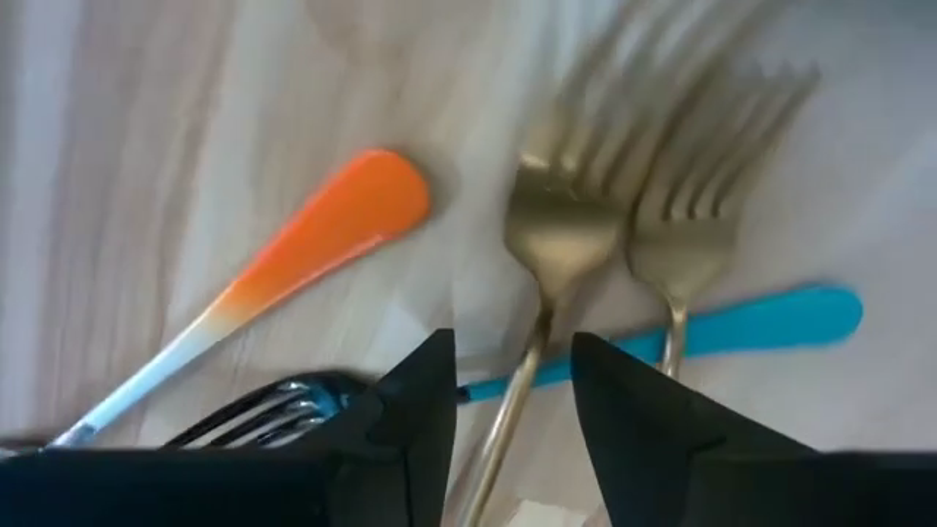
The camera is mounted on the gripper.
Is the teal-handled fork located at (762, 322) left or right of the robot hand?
right
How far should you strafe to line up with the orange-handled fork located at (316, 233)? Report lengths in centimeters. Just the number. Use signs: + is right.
-4.1
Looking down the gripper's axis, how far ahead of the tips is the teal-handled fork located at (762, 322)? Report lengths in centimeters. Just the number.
0.9
